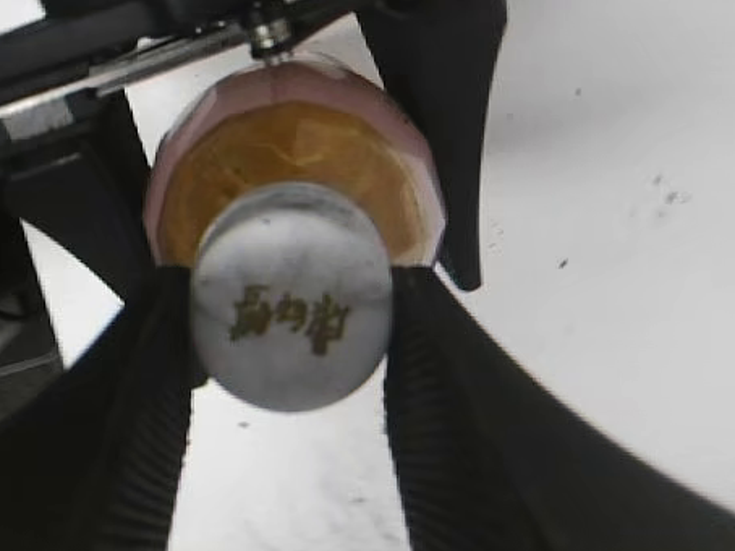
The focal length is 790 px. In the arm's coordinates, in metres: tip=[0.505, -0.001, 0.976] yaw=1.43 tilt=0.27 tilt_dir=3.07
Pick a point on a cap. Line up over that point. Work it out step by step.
Cap: at (288, 318)
Spot straight below the gripper: (292, 327)
Error right in the image ≈ 0.000 m
Error up in the image ≈ 0.005 m
Image right, in the arm's axes = (cos(yaw), sin(yaw)) = (cos(1.43), sin(1.43)) = (0.140, 0.990)
Image up, in the arm's axes = (-sin(yaw), cos(yaw)) = (-0.990, 0.140)
Move = error right × image right + error up × image up = 0.000 × (0.140, 0.990) + 0.005 × (-0.990, 0.140) = (-0.005, 0.001) m
Goal = tip + move = (0.505, -0.001) + (-0.005, 0.001) = (0.500, 0.000) m
Length of the move = √((-0.005)² + 0.001²) = 0.005 m
Lined up already (within 0.02 m)? 0.005 < 0.02, so yes
